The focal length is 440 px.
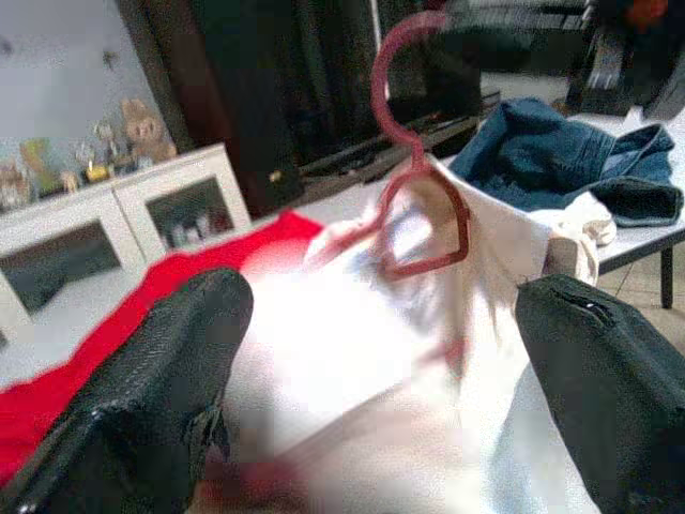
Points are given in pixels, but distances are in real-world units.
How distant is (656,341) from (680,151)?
81.7cm

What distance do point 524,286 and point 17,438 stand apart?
0.498 m

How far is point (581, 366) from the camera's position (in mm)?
76

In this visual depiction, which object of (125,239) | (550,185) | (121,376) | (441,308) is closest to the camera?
(121,376)

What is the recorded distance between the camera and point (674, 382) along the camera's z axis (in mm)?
60

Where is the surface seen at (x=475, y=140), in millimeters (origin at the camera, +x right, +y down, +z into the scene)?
(214, -192, 700)

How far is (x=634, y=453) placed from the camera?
64mm

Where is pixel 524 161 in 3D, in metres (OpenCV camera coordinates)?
(0.279, -0.151, 0.662)

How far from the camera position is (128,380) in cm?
6.0

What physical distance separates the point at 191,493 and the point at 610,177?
2.342 feet

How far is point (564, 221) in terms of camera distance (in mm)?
490

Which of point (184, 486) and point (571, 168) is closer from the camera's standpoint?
point (184, 486)

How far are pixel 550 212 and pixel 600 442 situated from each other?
0.494m

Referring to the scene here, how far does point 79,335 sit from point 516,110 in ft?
2.510

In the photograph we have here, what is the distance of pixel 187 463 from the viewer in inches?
2.66

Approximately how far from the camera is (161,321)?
0.072 meters

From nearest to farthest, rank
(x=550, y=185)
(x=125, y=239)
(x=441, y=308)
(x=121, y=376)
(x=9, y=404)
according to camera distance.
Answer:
(x=121, y=376) < (x=441, y=308) < (x=9, y=404) < (x=550, y=185) < (x=125, y=239)

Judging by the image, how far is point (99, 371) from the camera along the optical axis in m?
0.063

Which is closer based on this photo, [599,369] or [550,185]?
[599,369]

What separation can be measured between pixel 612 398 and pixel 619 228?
529 millimetres

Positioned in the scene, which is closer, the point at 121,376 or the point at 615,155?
the point at 121,376

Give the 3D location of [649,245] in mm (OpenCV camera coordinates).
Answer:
(341, -14, 475)

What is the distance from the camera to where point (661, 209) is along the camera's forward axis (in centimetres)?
49.5
